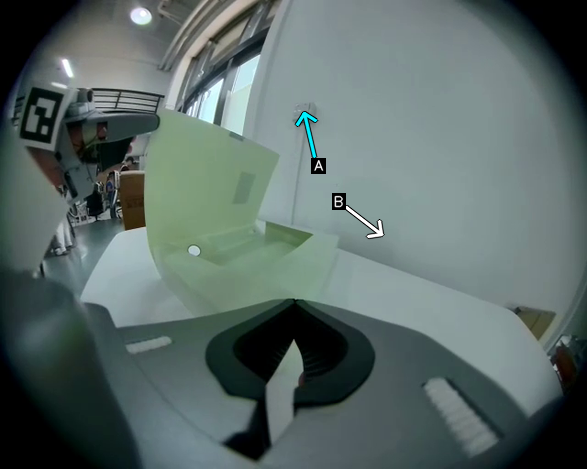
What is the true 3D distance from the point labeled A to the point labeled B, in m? 0.535
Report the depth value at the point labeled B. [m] 0.422
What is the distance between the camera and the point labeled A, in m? 0.443
